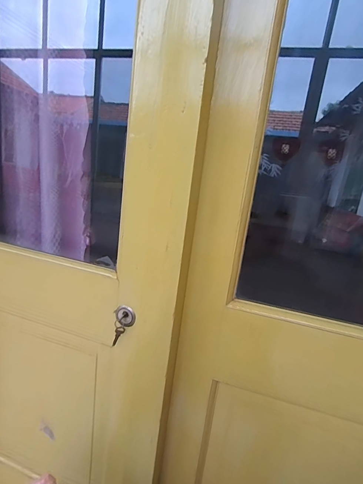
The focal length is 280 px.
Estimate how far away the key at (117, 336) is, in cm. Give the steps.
Endpoints: (125, 328), (112, 346)
Real span: about 4.6 cm
Span in the image = sqrt((125 - 112)^2 + (346 - 328)^2) = 22 px
Distance from the camera = focal length * real span / span in the image = 280 * 4.6 / 22 = 58.5 cm
